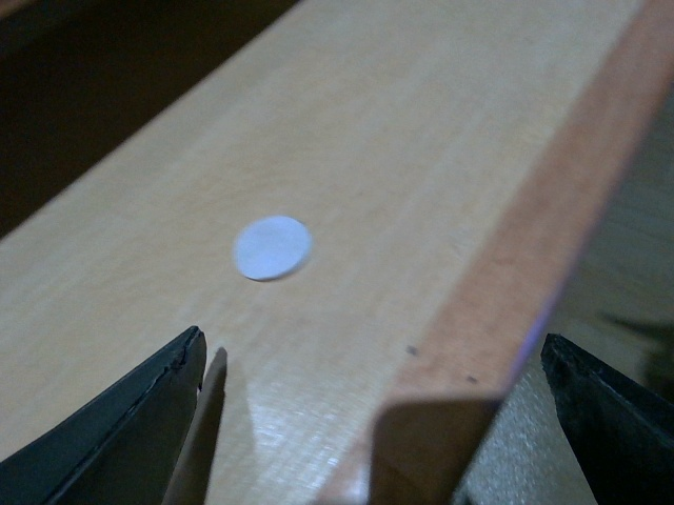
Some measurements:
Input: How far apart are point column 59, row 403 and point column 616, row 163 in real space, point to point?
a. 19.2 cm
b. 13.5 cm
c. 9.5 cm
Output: a
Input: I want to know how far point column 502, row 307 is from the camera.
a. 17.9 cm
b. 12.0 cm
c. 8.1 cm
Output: b
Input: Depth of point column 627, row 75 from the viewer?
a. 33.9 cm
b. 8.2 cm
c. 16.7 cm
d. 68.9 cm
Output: c
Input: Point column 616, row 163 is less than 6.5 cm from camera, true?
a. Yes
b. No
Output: b
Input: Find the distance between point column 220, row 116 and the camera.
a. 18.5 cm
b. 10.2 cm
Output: a
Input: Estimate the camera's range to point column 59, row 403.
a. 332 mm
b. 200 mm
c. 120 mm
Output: c
